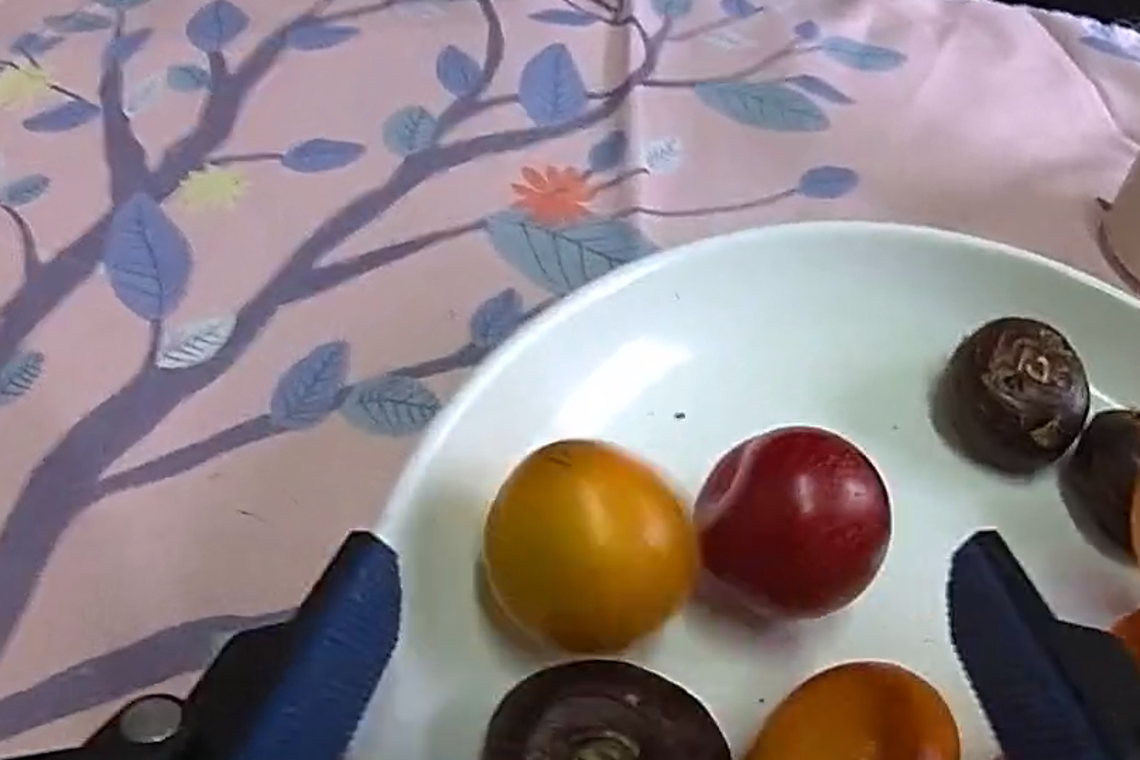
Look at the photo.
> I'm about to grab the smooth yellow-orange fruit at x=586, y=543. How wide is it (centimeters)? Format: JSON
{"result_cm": 3.8}
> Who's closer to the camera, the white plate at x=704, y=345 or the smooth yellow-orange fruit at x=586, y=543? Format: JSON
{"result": "smooth yellow-orange fruit"}
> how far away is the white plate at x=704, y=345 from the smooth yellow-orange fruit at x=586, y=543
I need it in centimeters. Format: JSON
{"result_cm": 7.6}
